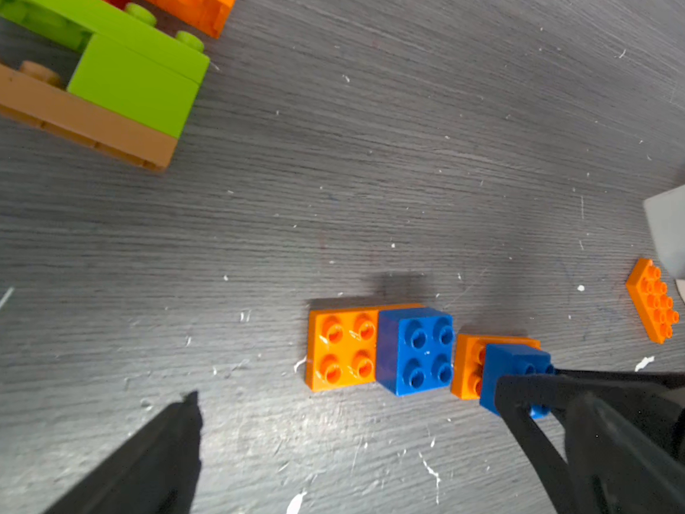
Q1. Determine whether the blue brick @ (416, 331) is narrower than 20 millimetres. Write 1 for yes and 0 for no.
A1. 0

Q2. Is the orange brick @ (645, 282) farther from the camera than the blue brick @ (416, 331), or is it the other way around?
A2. The orange brick.

